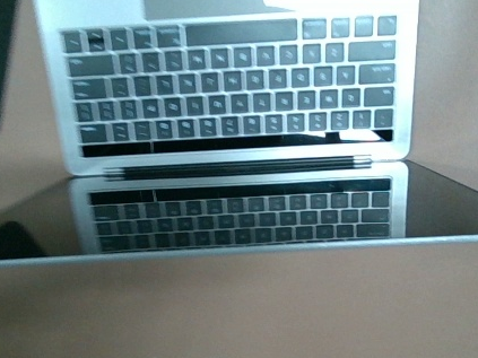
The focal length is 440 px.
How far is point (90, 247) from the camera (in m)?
0.23
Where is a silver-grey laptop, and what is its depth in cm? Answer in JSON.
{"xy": [193, 54], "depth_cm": 35.5}
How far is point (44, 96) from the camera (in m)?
0.37
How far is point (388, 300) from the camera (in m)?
0.44
